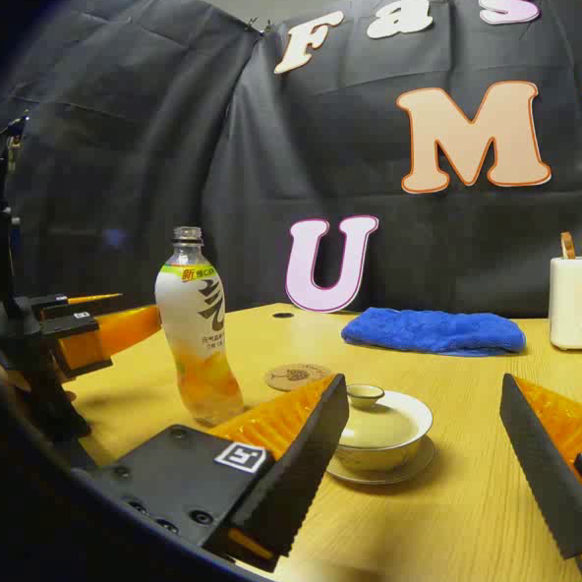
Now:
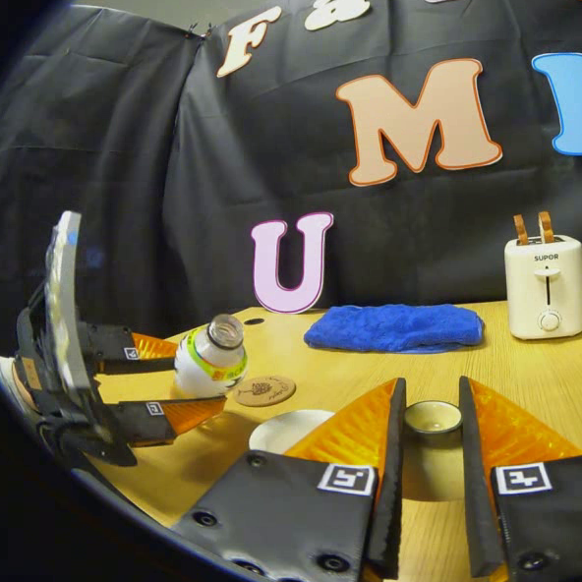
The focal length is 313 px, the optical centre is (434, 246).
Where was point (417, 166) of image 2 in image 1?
[469, 179]
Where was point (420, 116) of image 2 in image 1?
[476, 131]
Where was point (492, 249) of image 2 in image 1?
[531, 266]
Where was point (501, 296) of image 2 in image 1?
[536, 312]
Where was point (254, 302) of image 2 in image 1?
[283, 298]
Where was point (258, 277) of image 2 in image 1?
[291, 274]
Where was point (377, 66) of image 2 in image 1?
[437, 79]
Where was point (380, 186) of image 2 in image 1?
[431, 195]
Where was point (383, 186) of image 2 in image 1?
[434, 195]
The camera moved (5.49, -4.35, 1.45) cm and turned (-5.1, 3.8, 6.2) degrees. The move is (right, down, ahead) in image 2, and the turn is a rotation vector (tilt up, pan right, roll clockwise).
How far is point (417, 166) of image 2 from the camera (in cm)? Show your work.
Same point in image 1: (469, 179)
Lens distortion: too large to triangulate
Depth ~ 75.1 cm
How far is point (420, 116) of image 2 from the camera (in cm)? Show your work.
Same point in image 1: (476, 131)
Lens distortion: too large to triangulate
Depth ~ 72.7 cm
